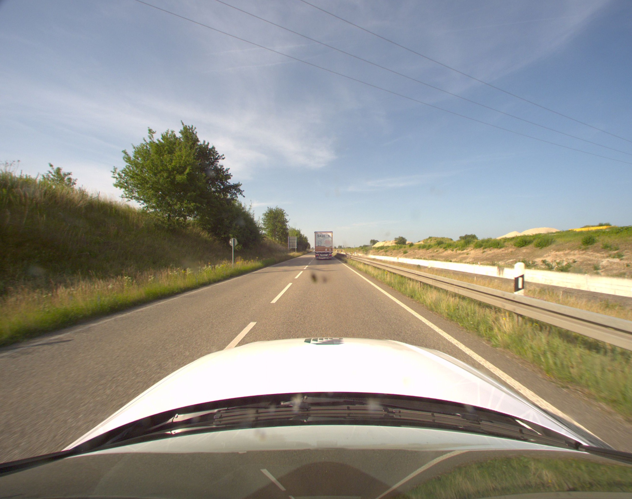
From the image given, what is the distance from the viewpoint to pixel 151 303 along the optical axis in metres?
7.38

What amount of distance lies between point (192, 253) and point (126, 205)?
20.3ft

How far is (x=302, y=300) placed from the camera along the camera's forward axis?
23.7 ft

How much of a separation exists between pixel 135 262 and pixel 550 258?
206ft

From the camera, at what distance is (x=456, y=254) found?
249 feet

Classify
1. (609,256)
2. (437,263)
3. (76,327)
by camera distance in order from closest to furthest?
(76,327) → (609,256) → (437,263)

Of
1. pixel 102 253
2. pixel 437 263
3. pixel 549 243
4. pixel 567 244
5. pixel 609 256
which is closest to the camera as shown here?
pixel 102 253

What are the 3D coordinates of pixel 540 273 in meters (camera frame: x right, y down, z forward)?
(31.41, 3.51, 33.73)

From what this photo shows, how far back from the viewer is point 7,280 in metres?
7.16

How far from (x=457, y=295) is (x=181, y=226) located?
21.0 m

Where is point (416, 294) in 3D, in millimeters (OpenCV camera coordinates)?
(2771, 1331, 6833)

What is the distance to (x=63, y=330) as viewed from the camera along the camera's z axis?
195 inches

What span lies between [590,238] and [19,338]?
66159 millimetres

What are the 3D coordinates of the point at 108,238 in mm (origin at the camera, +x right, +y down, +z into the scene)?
(-11043, -490, 12314)

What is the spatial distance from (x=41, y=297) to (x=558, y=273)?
46226 millimetres

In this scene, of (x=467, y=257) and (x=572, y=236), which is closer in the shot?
(x=572, y=236)

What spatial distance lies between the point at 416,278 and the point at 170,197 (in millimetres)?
20444

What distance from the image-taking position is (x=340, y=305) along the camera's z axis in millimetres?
6452

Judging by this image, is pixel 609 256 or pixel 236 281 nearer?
pixel 236 281

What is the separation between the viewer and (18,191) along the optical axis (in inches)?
448

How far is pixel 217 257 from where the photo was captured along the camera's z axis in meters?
21.9

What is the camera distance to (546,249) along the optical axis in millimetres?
48930

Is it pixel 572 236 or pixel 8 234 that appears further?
pixel 572 236
